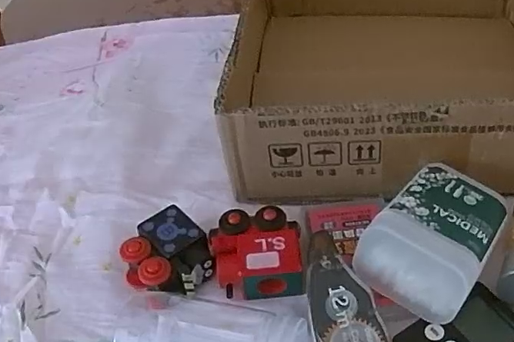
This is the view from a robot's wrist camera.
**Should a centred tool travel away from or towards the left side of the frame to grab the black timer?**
away from

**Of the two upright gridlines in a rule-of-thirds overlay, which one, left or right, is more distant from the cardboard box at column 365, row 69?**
left

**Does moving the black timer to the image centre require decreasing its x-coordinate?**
yes

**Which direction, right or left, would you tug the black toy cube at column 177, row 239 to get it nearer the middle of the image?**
right

